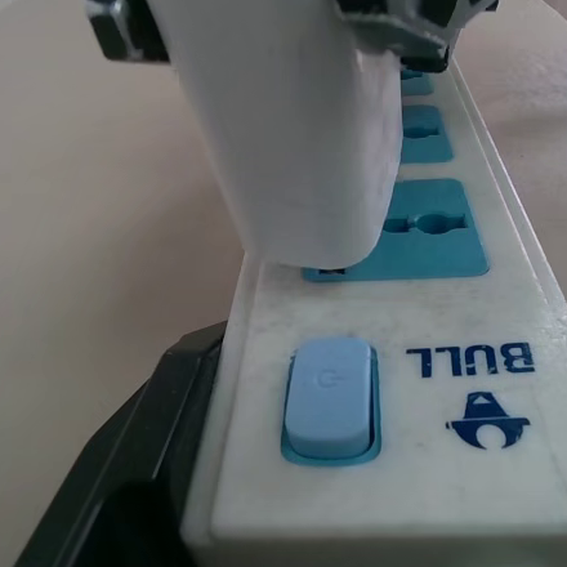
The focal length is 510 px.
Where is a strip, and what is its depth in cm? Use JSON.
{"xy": [443, 362], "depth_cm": 7.3}
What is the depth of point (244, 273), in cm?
9.0
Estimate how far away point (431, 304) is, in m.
0.081
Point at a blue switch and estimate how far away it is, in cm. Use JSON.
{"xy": [330, 396], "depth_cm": 6.7}
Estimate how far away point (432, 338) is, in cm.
7.7
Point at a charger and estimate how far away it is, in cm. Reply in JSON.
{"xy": [284, 117], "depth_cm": 6.0}
